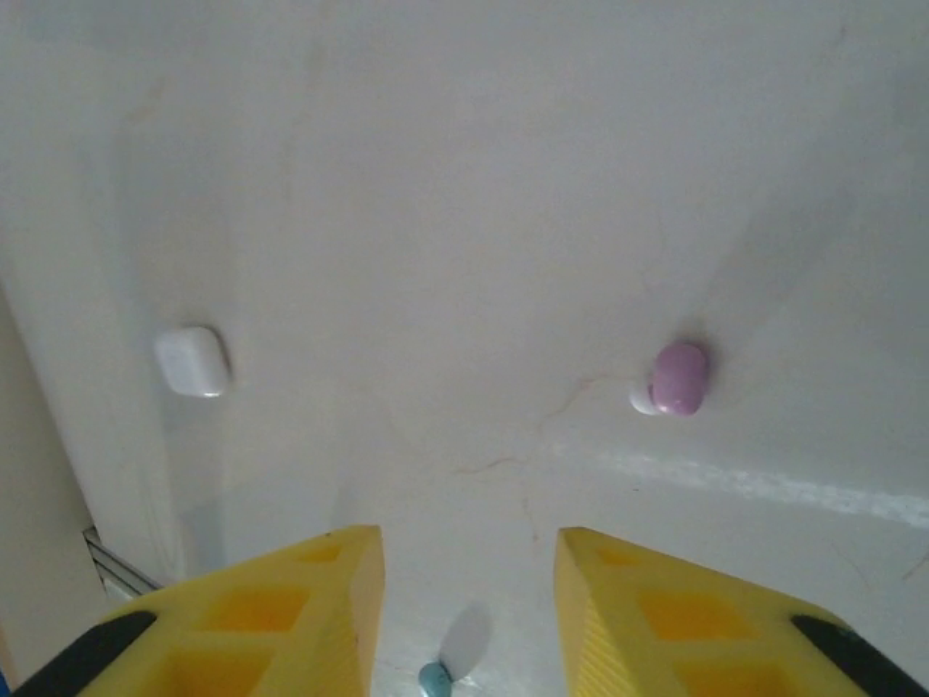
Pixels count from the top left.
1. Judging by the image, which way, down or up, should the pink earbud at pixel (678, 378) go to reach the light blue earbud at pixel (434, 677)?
down
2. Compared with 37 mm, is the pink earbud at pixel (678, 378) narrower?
Yes.
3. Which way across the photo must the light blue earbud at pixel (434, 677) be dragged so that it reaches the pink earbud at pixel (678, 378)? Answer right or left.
right
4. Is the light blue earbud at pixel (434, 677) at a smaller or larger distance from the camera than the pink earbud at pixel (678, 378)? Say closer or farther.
farther
